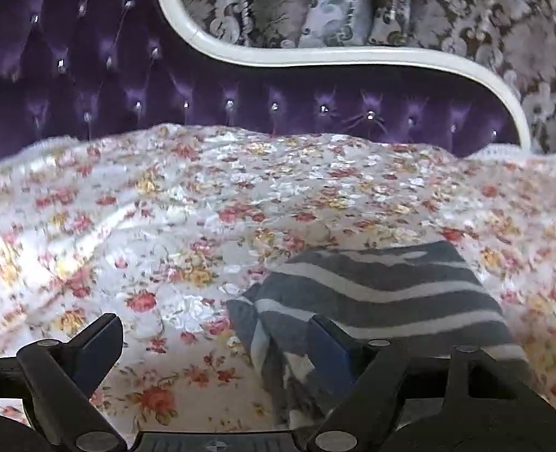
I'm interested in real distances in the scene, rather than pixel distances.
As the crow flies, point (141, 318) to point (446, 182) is 49 cm.
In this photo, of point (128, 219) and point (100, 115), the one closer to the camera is point (128, 219).
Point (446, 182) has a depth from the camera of 59 cm.
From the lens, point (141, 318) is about 28 cm away.
